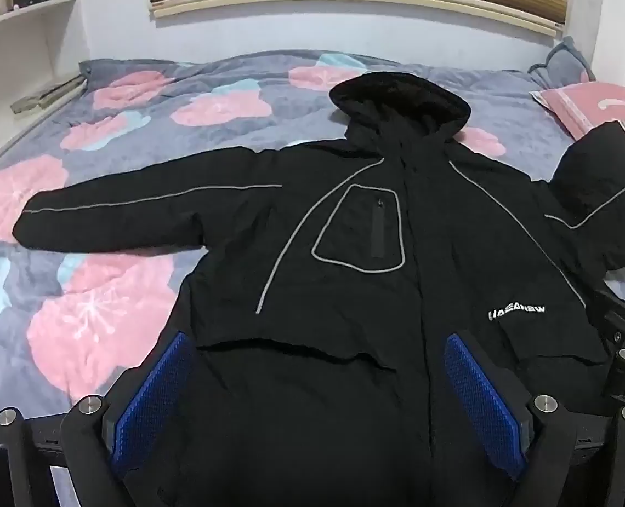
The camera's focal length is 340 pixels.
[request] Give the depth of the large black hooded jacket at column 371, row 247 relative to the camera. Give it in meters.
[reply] 0.394 meters.
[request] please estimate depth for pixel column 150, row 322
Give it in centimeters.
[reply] 31.8 centimeters.
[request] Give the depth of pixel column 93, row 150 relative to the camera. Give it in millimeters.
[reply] 603 millimeters.
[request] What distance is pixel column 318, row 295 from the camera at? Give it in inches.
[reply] 13.0 inches.
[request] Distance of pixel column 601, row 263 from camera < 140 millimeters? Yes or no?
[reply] No.
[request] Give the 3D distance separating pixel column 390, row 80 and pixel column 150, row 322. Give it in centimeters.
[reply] 60.2 centimeters.
